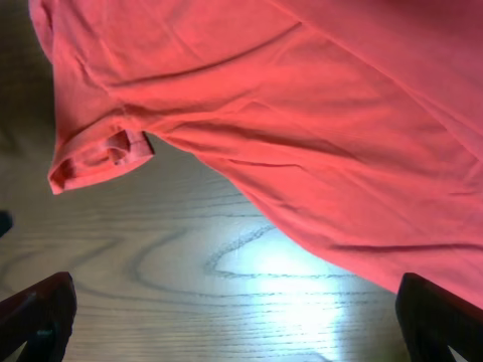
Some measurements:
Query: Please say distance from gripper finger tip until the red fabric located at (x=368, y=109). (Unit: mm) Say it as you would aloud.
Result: two hundred forty-one millimetres
